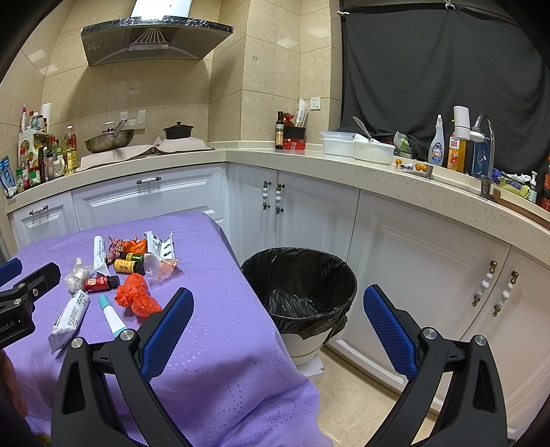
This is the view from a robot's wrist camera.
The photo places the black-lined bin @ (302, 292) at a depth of 58cm.
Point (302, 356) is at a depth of 45cm.
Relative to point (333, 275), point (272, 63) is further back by 48cm.
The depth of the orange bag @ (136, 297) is 21cm.
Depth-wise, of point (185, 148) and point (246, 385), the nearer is point (246, 385).
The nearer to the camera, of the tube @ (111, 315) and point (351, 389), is the tube @ (111, 315).
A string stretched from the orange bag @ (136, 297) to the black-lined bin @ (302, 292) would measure 46cm.
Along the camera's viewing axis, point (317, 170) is 59cm out.
